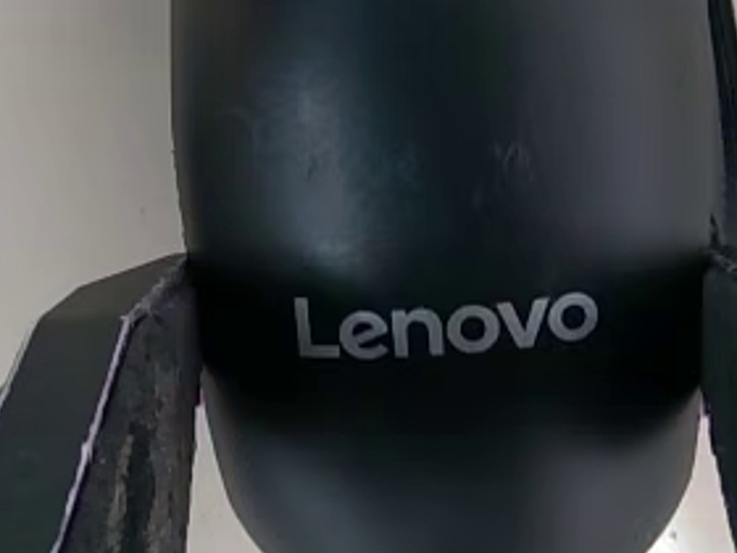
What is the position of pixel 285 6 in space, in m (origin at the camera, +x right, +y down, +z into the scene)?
(-0.008, -0.025, 0.093)

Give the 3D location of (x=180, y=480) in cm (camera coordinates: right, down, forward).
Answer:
(-1.6, 1.7, 8.7)

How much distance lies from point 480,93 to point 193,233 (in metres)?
0.031

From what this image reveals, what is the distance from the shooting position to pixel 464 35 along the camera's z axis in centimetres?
8.9

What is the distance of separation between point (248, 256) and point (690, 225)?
4.0 centimetres

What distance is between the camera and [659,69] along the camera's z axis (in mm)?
95

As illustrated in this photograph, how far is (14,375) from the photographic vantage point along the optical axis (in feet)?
0.231

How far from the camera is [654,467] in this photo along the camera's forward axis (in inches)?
3.83

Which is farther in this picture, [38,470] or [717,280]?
[717,280]

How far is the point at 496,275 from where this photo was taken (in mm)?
88

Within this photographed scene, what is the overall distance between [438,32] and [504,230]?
0.060ft

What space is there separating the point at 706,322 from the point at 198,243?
48mm

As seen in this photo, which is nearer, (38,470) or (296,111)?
(38,470)

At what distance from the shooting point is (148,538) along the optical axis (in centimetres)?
7.3

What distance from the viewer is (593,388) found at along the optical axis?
90 mm

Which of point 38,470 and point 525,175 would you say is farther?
point 525,175

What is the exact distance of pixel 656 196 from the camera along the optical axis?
0.301 feet

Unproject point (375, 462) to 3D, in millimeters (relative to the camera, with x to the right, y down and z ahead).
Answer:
(1, 16, 91)

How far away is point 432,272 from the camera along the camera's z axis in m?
0.088

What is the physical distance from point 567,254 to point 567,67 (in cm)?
1.7
